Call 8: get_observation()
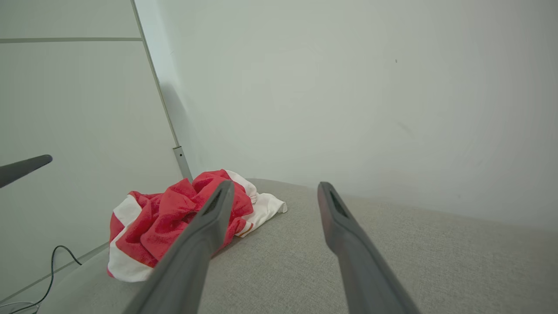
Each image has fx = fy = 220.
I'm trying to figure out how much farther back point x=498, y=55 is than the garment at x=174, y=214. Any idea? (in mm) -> 85mm
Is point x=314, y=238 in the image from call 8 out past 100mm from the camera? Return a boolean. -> True
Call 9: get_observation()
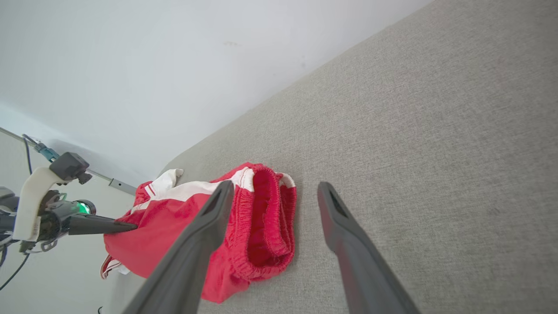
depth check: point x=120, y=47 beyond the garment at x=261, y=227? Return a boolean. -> True
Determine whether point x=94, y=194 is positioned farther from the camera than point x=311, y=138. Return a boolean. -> True
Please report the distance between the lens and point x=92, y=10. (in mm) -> 552mm
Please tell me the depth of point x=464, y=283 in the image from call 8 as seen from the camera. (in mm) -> 202mm
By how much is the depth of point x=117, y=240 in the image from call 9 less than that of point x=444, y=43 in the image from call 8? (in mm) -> 73mm
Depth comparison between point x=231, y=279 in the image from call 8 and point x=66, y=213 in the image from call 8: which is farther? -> Point x=66, y=213 in the image from call 8
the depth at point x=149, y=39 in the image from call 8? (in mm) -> 1059mm
